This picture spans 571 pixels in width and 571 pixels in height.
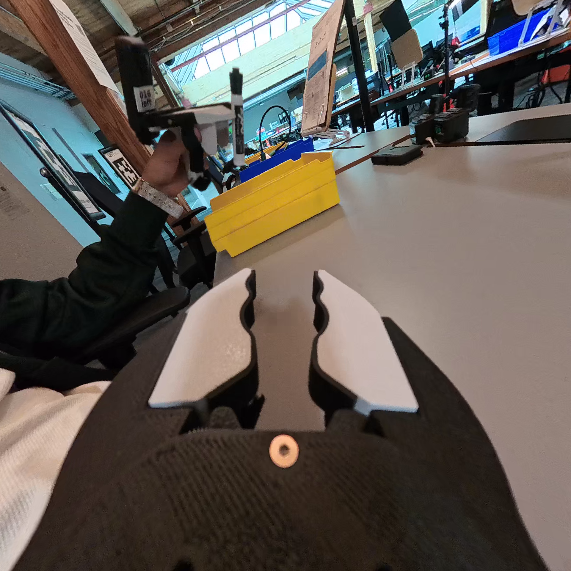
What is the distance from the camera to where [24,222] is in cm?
310.6

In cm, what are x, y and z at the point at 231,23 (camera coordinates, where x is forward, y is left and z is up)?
(458.8, 102.8, 500.9)

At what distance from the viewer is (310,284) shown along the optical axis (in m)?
0.325

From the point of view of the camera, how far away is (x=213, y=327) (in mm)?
87

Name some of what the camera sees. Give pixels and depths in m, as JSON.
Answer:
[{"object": "desk", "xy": [432, 247], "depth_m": 0.283}, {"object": "dark sleeve", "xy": [117, 247], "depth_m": 0.391}]

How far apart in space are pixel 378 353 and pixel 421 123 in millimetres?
737

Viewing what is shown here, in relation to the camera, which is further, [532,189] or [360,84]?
[360,84]

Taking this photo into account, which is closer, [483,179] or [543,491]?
[543,491]

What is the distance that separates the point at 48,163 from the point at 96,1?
536.8 centimetres

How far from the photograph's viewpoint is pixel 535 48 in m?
1.234

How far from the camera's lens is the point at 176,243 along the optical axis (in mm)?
1021

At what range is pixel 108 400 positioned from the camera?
0.063 m

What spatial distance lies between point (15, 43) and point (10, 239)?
9.571 feet

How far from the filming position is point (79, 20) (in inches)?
146.07

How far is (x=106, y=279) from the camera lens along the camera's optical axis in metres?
0.388

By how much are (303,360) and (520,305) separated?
0.179 meters

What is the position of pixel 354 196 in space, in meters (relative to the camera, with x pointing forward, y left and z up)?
(0.521, -0.151, 0.193)

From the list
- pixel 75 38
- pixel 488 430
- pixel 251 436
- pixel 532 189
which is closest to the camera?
pixel 251 436
